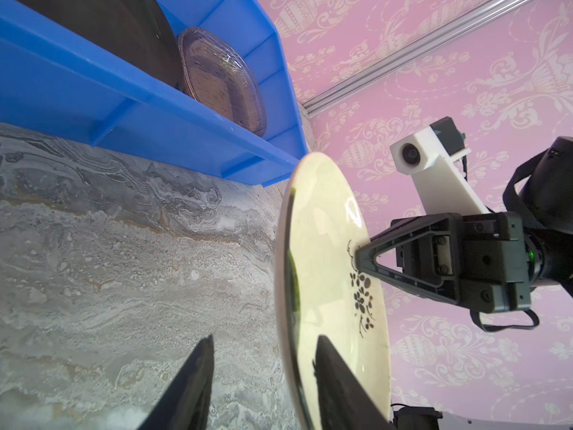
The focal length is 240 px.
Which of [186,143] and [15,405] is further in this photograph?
[186,143]

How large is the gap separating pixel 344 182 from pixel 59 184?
216 millimetres

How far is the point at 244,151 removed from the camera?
0.255 m

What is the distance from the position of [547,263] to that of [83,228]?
1.208 feet

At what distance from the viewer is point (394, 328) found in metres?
0.752

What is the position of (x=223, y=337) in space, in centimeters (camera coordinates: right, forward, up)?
(-7.0, 25.9, -12.5)

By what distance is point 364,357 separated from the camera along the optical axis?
0.191 m

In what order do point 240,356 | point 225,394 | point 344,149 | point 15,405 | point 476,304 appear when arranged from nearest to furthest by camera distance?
point 15,405, point 476,304, point 225,394, point 240,356, point 344,149

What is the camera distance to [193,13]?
322mm

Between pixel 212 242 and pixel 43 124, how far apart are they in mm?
177

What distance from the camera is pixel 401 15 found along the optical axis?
59.3 cm

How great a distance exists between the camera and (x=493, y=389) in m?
0.659

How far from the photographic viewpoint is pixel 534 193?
22.9cm

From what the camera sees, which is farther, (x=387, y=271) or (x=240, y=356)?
(x=240, y=356)

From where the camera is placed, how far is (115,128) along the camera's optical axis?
0.555 ft

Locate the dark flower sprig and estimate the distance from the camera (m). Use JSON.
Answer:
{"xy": [362, 294], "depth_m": 0.211}

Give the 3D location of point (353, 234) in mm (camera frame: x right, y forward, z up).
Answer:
(56, 212, -16)

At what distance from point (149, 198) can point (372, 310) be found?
225 millimetres
